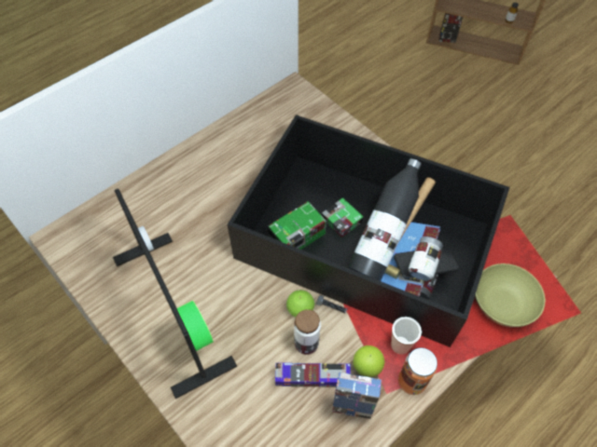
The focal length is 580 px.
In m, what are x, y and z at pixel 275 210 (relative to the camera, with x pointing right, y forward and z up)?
(-0.064, 1.638, 0.035)

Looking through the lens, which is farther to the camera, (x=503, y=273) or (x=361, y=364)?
(x=503, y=273)

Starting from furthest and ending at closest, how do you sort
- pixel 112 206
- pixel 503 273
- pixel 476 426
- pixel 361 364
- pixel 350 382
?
pixel 476 426 → pixel 112 206 → pixel 503 273 → pixel 361 364 → pixel 350 382

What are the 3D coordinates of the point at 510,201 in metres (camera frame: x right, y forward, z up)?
(0.960, 2.628, 0.099)

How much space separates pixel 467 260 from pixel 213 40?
91.3 cm

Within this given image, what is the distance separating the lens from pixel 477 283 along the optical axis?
4.359 ft

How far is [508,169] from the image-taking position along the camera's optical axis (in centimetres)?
272.6

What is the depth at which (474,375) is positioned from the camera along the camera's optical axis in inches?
86.32

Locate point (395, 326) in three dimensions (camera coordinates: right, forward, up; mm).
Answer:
(226, 1363, -242)

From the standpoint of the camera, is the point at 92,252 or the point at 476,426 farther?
the point at 476,426

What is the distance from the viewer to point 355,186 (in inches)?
66.31

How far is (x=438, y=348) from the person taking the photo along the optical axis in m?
1.421

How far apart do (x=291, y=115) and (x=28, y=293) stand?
136.1 centimetres

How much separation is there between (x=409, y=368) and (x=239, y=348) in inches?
16.39

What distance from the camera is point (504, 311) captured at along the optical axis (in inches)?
57.91

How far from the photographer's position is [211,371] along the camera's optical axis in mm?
1379

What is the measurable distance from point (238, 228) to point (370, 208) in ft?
1.397

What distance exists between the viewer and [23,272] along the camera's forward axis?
2.428 meters

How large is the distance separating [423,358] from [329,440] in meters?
0.282

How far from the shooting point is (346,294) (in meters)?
1.437

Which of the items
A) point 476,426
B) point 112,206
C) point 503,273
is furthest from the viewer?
point 476,426

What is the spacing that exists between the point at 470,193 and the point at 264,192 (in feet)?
1.802
